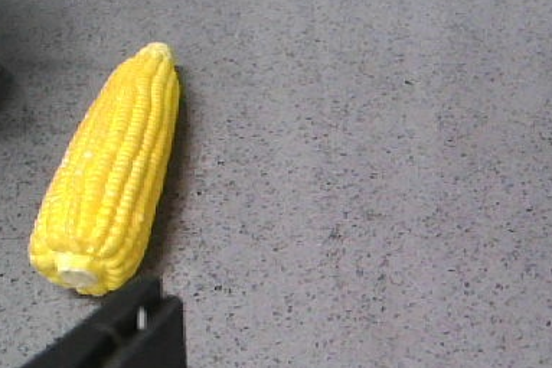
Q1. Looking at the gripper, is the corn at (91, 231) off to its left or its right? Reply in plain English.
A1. That's left.

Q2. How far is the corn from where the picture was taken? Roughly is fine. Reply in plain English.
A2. 32 centimeters from the camera.

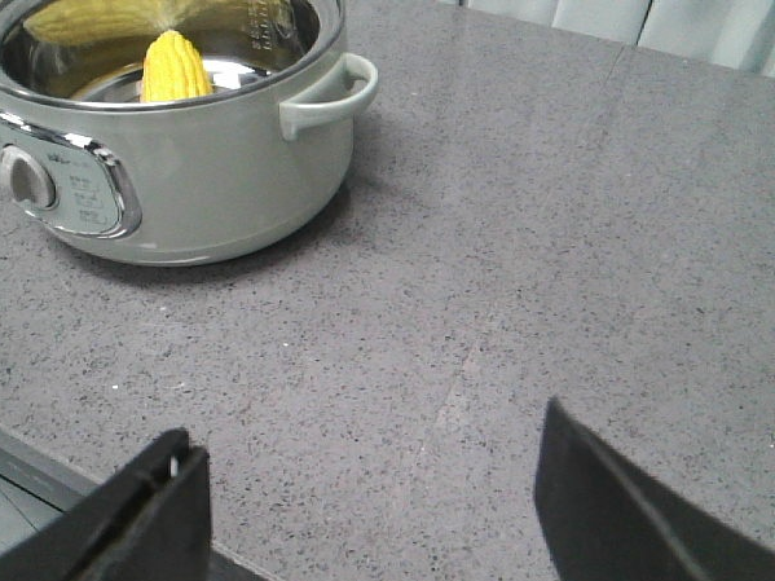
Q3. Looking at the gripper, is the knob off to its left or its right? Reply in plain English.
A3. That's left.

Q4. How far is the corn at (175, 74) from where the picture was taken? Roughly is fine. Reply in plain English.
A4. 44 centimeters from the camera.

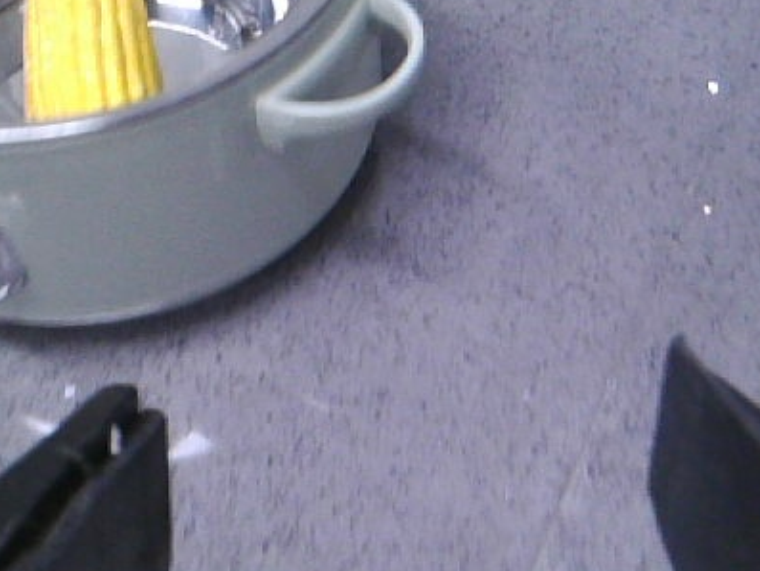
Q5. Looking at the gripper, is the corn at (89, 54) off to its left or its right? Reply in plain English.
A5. That's left.

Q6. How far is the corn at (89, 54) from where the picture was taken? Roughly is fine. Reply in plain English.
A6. 36 centimeters from the camera.

